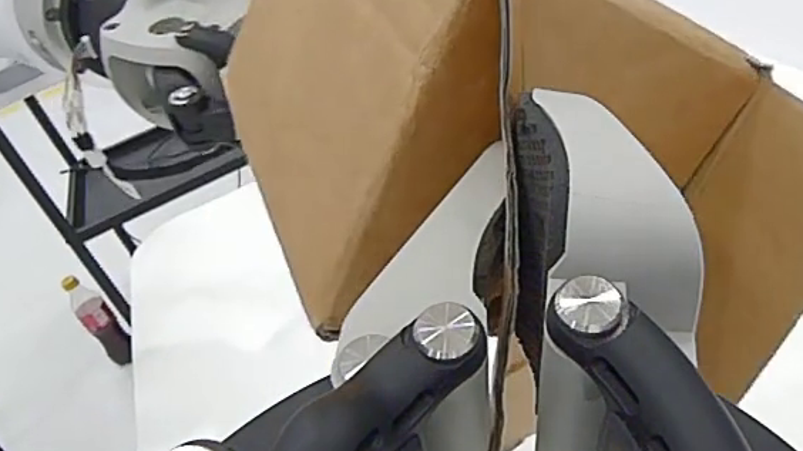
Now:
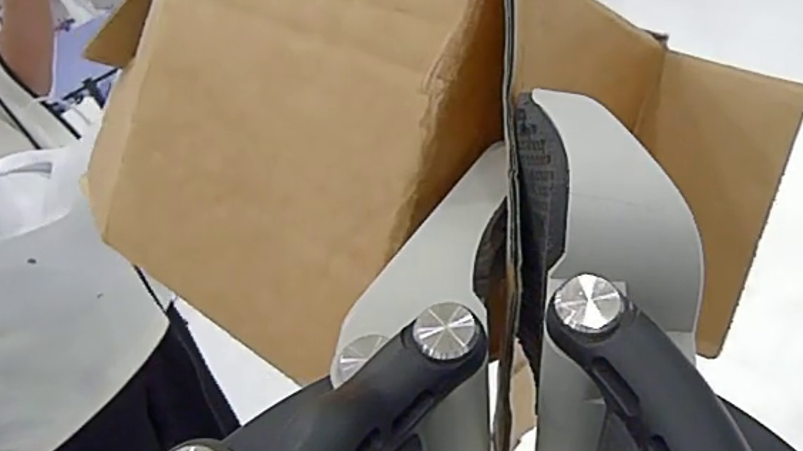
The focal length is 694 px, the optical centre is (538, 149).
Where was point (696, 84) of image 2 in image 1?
moved
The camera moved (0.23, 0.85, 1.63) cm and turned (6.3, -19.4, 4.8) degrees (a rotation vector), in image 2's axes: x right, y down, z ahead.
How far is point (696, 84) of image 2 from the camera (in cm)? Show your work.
In image 1: it moved, so can't triangulate
Estimated depth ≈ 16.7 cm
